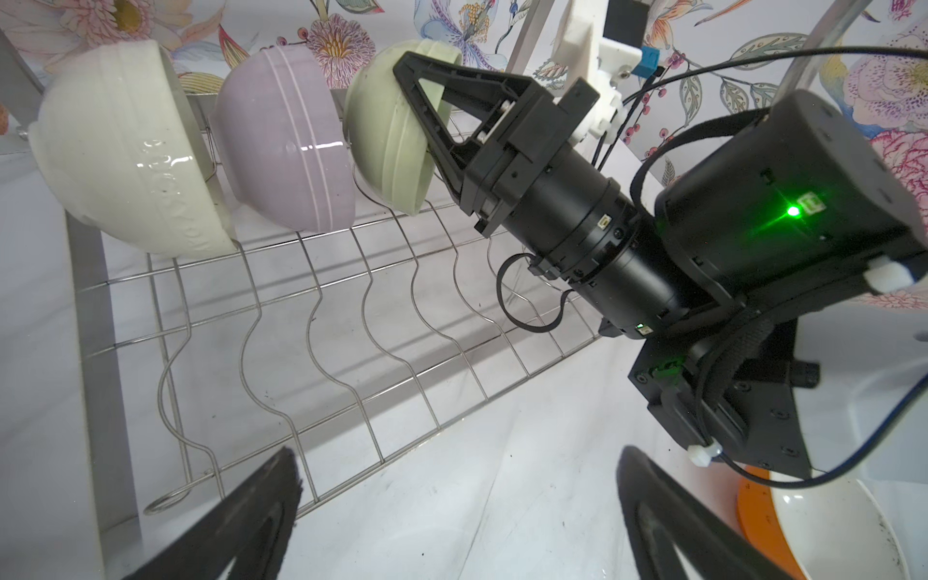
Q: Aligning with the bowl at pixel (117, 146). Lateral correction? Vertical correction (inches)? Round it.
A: left 6, up 3
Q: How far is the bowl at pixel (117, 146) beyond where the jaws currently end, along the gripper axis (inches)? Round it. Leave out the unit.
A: 4
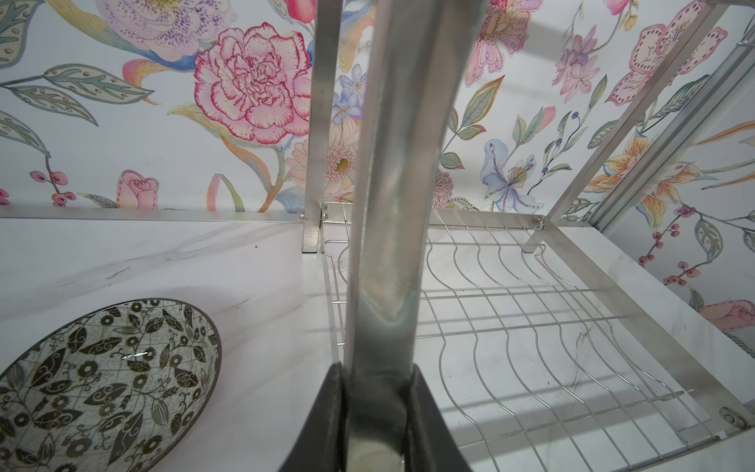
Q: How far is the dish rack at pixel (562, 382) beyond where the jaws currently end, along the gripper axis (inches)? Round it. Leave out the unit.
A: 5
